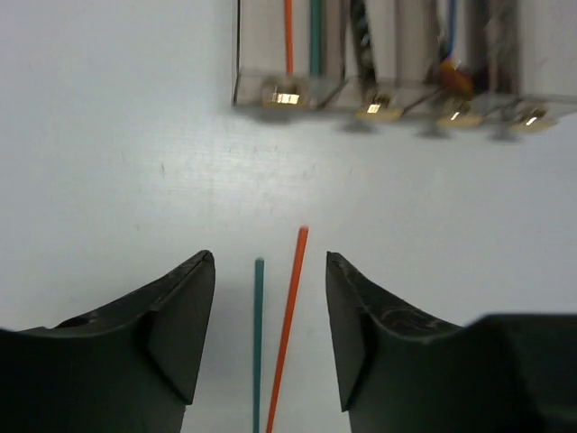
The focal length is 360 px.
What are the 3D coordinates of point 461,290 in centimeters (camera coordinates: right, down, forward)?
(17.7, 6.9, 34.8)

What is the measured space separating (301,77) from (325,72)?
3.04 inches

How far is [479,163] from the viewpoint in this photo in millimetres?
355

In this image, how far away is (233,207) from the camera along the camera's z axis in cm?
30.4

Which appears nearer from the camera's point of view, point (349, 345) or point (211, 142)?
point (349, 345)

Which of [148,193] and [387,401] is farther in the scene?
[148,193]

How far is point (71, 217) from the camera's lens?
278 millimetres

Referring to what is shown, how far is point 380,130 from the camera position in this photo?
334 millimetres

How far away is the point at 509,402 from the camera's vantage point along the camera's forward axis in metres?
0.03

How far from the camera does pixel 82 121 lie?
0.28 m

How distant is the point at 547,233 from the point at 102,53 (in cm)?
46.1

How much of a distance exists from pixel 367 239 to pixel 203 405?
203 mm

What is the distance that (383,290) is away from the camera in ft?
0.33

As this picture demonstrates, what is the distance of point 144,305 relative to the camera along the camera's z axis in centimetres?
8.7

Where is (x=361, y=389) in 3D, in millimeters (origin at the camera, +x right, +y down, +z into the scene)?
(19, 40, 82)

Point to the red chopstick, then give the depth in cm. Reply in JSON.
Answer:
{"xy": [287, 316], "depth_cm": 30.9}

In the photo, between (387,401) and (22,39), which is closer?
(387,401)

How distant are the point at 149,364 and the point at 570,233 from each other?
17.84 inches
